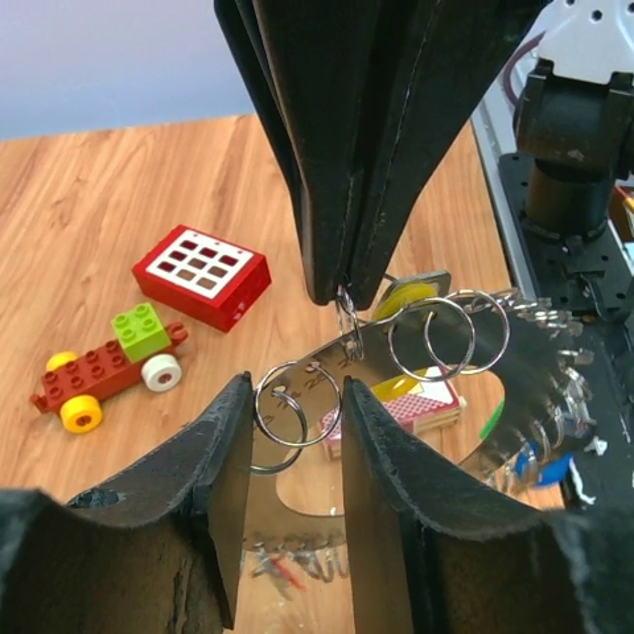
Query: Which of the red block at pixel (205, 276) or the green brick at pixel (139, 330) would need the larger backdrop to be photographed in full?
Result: The red block.
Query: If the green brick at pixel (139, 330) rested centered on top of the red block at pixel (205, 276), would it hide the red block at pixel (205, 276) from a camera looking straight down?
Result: No.
